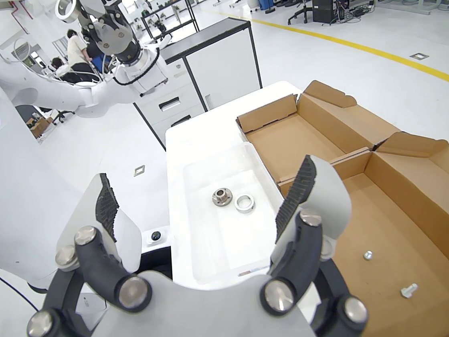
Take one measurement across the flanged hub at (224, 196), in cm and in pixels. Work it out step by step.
Actual span ≈ 5.4 cm
Edges: (212, 199), (232, 195)
Span in pixels = √((232 − 212)² + (199 − 195)²) = 20 px
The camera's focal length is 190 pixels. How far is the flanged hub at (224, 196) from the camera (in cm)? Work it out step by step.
Distance from the camera = focal length × actual span ÷ span in pixels = 190 × 5.4 ÷ 20 = 51.3 cm
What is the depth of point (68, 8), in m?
0.307
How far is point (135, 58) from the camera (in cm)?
43.9
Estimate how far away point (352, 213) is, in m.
0.382
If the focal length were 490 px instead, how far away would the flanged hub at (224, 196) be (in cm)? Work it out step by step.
Distance from the camera = focal length × actual span ÷ span in pixels = 490 × 5.4 ÷ 20 = 132.3 cm
